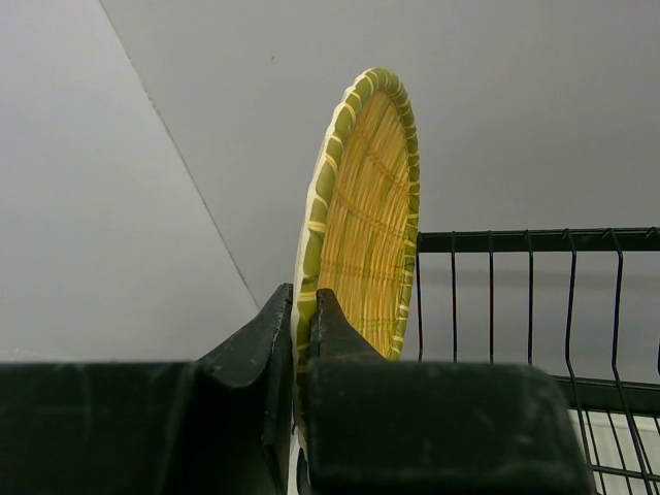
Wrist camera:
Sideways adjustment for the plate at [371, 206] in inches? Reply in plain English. To line the gripper up with the plate at [371, 206], it needs to move 1.1 in right.
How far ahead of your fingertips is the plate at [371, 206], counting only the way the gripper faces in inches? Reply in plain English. In the pointing direction, the distance still to close between the jaws and the plate at [371, 206] is 2.2 in.
